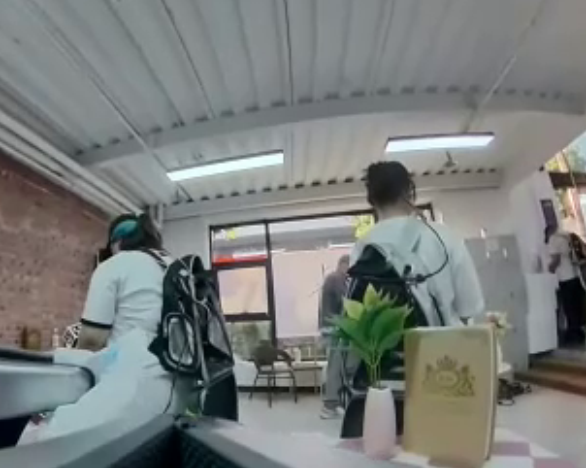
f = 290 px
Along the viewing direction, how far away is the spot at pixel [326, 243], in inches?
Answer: 181.3
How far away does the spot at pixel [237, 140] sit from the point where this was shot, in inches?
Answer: 126.4
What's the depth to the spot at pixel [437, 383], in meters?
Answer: 0.492
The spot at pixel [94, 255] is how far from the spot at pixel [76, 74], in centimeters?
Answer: 222.3
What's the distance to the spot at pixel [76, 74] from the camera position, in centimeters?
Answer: 175.7
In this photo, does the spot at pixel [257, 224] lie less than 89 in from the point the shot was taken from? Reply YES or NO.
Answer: NO
